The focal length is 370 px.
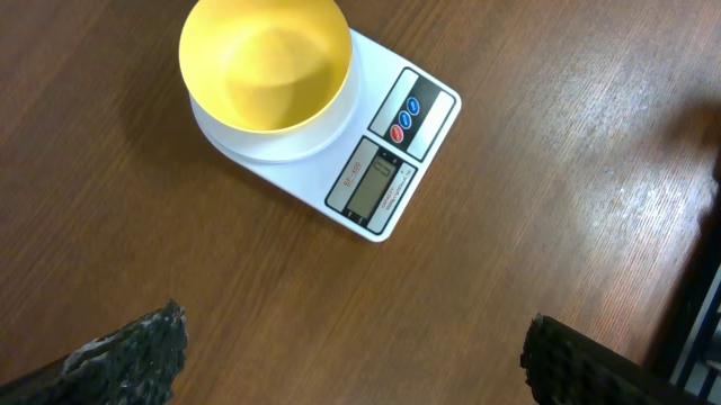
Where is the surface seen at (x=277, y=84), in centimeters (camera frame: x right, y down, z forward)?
(-6.8, -9.6, 29.6)

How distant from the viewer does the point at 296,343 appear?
0.311 metres

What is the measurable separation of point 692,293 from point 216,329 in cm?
42.1

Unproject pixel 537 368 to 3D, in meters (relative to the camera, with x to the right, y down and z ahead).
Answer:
(0.046, 0.043, 0.095)

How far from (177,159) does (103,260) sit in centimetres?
10.8

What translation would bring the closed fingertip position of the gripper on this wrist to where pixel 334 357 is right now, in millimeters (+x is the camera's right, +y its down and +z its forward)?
(-22, 98, 215)

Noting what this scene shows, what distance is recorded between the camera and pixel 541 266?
326 millimetres

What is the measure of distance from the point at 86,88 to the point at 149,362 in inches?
14.02

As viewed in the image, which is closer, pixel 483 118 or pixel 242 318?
pixel 242 318

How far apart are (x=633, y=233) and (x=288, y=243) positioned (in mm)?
314

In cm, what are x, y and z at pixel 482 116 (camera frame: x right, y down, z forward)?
(11.4, -8.1, 34.2)

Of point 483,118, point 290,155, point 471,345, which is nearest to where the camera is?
point 290,155

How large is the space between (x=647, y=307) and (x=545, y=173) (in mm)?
149

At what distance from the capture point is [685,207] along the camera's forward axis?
13.29 inches

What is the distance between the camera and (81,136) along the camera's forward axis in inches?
12.89

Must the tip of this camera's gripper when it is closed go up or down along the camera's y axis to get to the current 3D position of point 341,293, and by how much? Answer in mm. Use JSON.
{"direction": "down", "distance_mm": 44}

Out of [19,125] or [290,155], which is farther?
[19,125]

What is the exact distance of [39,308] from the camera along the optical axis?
1.011 ft

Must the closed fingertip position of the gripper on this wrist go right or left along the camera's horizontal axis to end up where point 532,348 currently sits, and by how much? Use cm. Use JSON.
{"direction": "right", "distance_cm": 4.7}

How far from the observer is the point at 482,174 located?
335 mm

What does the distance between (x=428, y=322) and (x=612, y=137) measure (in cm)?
24.5

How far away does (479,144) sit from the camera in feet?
1.109

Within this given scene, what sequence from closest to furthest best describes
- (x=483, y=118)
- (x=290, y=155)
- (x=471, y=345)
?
(x=290, y=155) → (x=471, y=345) → (x=483, y=118)

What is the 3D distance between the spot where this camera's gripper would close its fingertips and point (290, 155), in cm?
22.0

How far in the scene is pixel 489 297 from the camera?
32.1 centimetres

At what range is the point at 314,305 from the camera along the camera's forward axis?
1.035 feet
